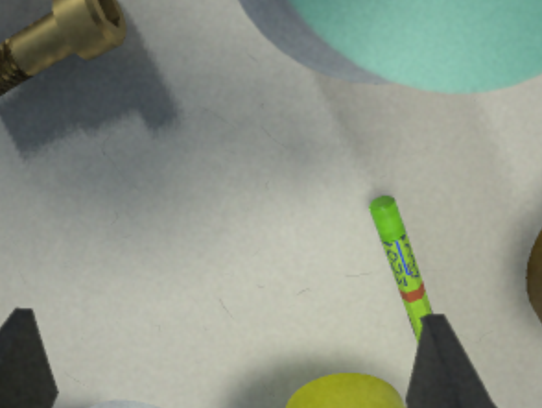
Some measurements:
<question>Looking at this photo, what's the depth of the pencil located at x=400, y=259?
A: 0.181 meters
B: 0.097 meters</question>
<answer>A</answer>
<question>What depth would a depth sensor at the camera report for the bolt located at x=45, y=43?
A: 0.222 meters
B: 0.142 meters</question>
<answer>B</answer>
<question>How far is the pencil located at x=400, y=259 away from the bolt located at x=45, y=43?
A: 0.591 meters
B: 0.138 meters
C: 0.286 meters
D: 0.067 meters</question>
<answer>B</answer>
<question>If you stretched a string from the spot at x=19, y=290 straight to the spot at x=124, y=401, how long would it be?
A: 0.145 meters
B: 0.073 meters</question>
<answer>B</answer>
<question>Is the gap between the camera and the spot at x=246, y=399 smaller than 0.4 meters?
A: No
B: Yes</question>
<answer>B</answer>
<question>i need the depth for the spot at x=146, y=324
A: 0.209 meters
B: 0.140 meters</question>
<answer>A</answer>
<question>From this vantage point, how far off is the spot at x=329, y=312?
A: 0.419 meters
B: 0.601 meters
C: 0.291 meters
D: 0.203 meters</question>
<answer>D</answer>
